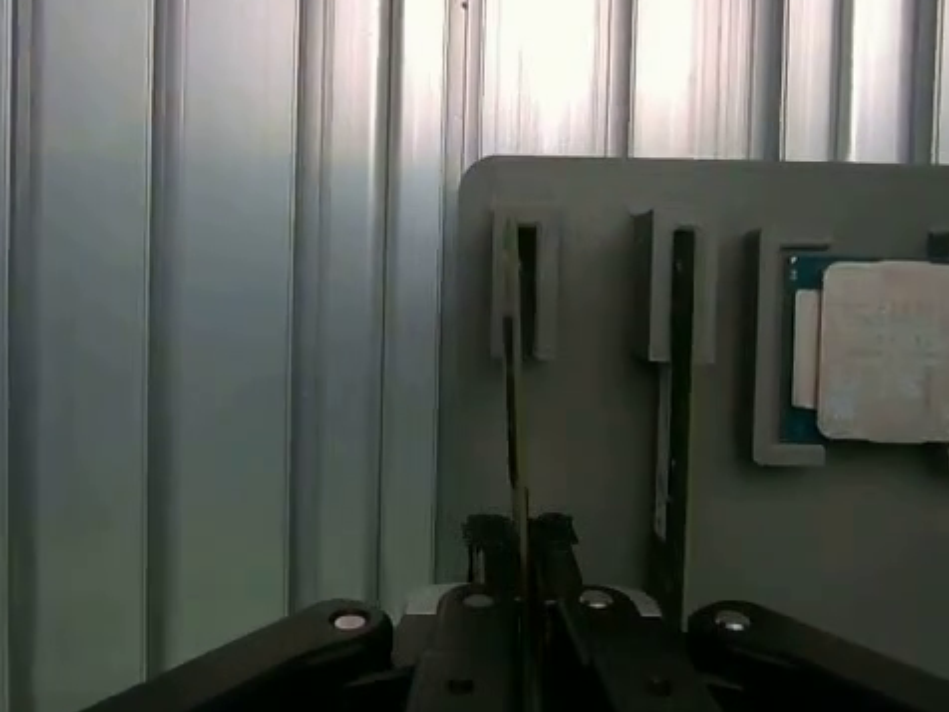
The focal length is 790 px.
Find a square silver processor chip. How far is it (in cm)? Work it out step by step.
Position in the image: (900, 354)
Edges: (903, 443), (911, 262)
Apparent size = sqrt((911 - 903)**2 + (443 - 262)**2) = 181 px
True size ~ 4.3 cm
Distance = focal length * true size / apparent size = 790 * 4.3 / 181 = 18.8 cm
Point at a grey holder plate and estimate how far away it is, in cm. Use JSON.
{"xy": [848, 579], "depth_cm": 20.0}
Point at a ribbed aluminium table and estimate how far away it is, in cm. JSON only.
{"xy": [130, 302], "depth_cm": 21.1}
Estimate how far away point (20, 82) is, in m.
0.21
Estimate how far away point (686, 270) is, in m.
0.18
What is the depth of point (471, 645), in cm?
9.4
